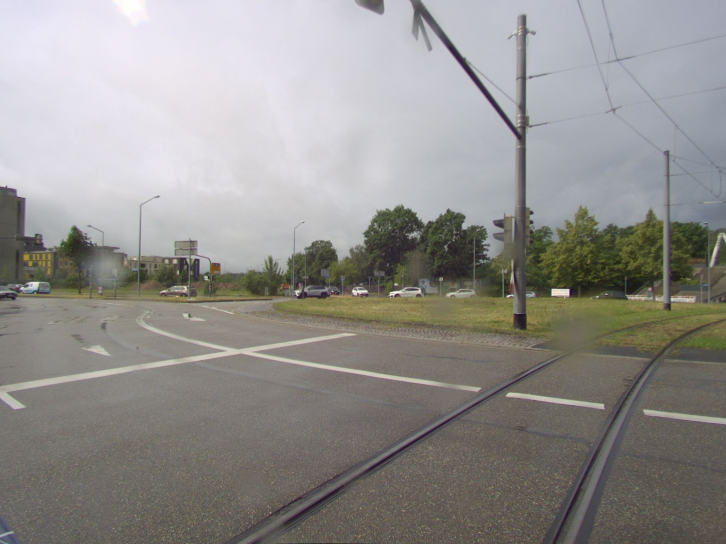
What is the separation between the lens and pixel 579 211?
68751 millimetres

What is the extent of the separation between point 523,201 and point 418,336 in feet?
15.2

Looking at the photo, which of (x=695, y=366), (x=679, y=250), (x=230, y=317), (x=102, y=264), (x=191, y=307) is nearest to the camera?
(x=695, y=366)

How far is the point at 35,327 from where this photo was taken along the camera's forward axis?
15.5 meters

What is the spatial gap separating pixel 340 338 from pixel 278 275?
5899cm

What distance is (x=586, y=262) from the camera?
63976mm

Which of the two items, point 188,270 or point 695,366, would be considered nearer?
point 695,366

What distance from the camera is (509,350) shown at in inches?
400

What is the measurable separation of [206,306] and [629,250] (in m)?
57.0

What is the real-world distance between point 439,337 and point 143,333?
29.2 feet

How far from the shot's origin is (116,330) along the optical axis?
1434cm

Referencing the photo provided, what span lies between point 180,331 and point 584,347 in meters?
11.2

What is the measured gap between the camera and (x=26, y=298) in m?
53.9

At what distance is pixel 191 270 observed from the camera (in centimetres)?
3593

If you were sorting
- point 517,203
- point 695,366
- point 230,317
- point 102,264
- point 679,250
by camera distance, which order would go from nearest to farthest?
point 695,366, point 517,203, point 230,317, point 679,250, point 102,264

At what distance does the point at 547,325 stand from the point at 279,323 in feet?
29.2

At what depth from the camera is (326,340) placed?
12054 mm

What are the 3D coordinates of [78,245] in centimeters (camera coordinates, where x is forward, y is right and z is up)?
(6624, -4375, 395)

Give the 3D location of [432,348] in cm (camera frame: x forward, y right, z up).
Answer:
(1074, 160, -174)

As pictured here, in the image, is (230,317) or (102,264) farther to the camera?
(102,264)

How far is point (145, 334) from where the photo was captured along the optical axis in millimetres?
13166

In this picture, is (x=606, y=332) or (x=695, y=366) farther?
(x=606, y=332)

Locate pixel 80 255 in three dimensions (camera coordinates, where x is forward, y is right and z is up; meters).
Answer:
(66.55, -43.70, 2.42)
